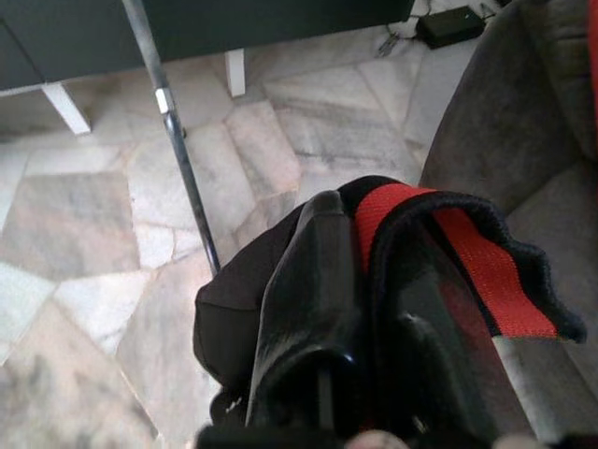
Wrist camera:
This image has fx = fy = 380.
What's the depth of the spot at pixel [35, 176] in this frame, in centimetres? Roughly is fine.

84

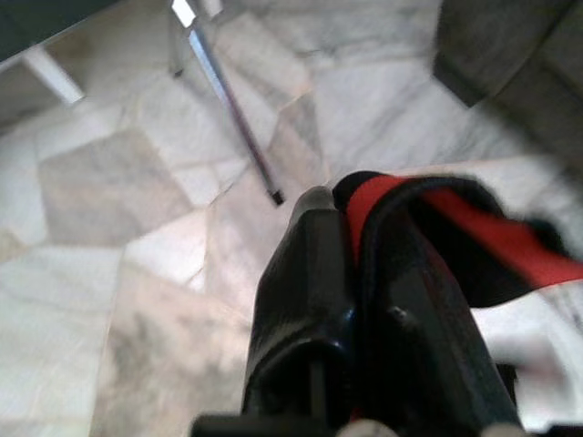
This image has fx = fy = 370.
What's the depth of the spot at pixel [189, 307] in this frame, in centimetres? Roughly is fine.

68

